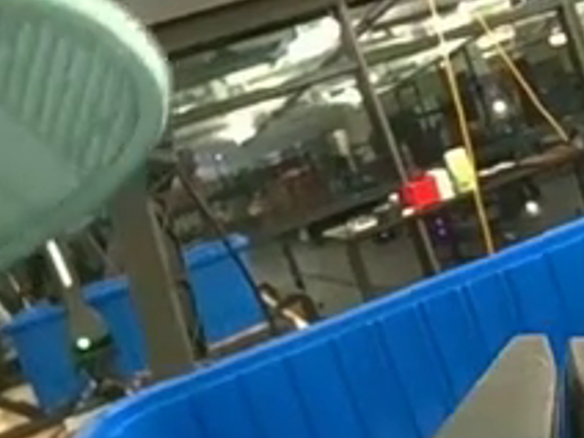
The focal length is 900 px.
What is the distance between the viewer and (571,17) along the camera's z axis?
16.747ft

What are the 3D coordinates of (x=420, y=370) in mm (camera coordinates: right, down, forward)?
(84, 98, 578)

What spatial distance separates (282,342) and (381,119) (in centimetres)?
455.0

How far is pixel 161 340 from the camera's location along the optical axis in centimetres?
78.1

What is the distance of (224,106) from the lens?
508.6cm

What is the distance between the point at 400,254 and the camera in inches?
195.18

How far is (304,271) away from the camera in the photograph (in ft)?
16.34

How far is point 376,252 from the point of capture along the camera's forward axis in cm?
495.1

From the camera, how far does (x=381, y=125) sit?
5.06 metres

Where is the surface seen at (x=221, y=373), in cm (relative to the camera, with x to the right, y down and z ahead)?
(-4.0, 9.6, 58.3)

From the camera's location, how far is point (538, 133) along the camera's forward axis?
16.532 feet

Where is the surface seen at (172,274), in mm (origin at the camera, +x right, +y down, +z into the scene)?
(-96, 46, 800)

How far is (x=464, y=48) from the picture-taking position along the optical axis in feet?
16.68

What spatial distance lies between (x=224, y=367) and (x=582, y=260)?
0.24 m
